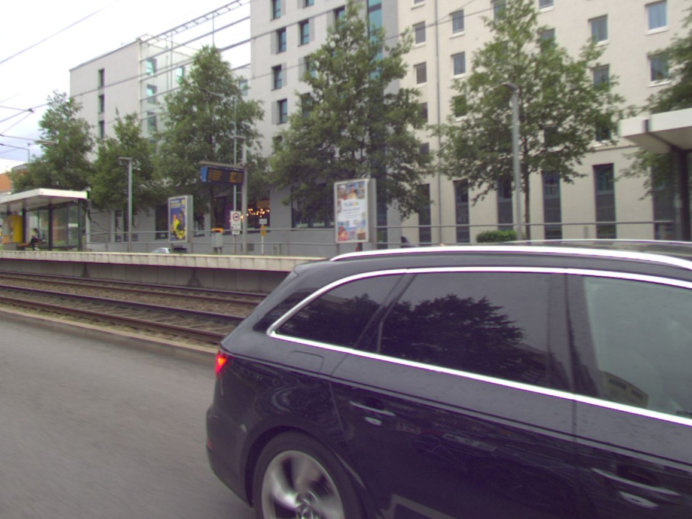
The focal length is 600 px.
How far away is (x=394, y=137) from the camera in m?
36.1

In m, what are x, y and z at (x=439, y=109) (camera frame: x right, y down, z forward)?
(6.11, -9.50, 38.28)

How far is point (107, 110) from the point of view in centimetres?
6399

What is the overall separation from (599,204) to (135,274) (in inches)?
942

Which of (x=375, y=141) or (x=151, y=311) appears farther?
(x=375, y=141)

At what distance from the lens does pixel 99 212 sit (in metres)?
61.4

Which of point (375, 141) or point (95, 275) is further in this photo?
point (375, 141)

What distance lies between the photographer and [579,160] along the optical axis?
88.3 feet

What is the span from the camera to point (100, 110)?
216 ft

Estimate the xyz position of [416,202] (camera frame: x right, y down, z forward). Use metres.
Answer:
(3.81, -2.98, 32.10)

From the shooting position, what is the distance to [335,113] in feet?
104

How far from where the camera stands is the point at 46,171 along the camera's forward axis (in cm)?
5343

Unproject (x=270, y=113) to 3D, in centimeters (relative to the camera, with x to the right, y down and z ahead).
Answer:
(-613, -1159, 4798)

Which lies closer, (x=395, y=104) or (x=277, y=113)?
(x=395, y=104)

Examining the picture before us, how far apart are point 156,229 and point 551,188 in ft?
138

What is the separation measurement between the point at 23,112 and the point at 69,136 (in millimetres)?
36249

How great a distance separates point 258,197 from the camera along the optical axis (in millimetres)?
41773

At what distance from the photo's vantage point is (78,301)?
15.7m

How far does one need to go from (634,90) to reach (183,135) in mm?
27914

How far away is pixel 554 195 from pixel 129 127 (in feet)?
115

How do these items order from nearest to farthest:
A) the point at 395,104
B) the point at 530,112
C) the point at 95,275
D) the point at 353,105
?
the point at 95,275 → the point at 530,112 → the point at 353,105 → the point at 395,104

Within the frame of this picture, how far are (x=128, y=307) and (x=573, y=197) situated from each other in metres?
26.3

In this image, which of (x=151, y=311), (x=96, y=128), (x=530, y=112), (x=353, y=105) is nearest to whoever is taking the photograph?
(x=151, y=311)
